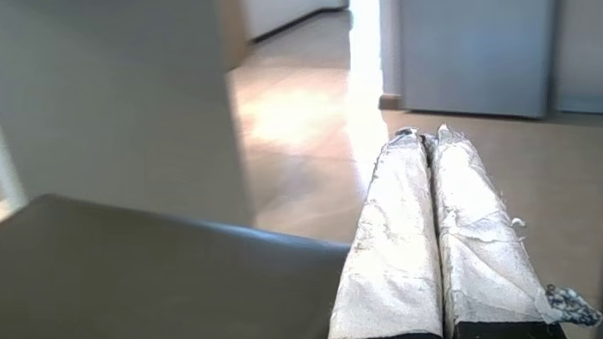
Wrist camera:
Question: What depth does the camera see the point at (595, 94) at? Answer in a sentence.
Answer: In this image, the depth of the point at (595, 94) is roughly 212.4 centimetres.

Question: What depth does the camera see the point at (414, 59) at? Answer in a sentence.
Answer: In this image, the depth of the point at (414, 59) is roughly 229.7 centimetres.

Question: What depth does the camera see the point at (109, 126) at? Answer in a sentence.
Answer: In this image, the depth of the point at (109, 126) is roughly 105.6 centimetres.

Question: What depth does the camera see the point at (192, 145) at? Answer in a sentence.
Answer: In this image, the depth of the point at (192, 145) is roughly 128.0 centimetres.

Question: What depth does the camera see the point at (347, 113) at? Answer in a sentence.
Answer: In this image, the depth of the point at (347, 113) is roughly 248.5 centimetres.

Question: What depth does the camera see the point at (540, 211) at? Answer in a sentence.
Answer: In this image, the depth of the point at (540, 211) is roughly 155.7 centimetres.

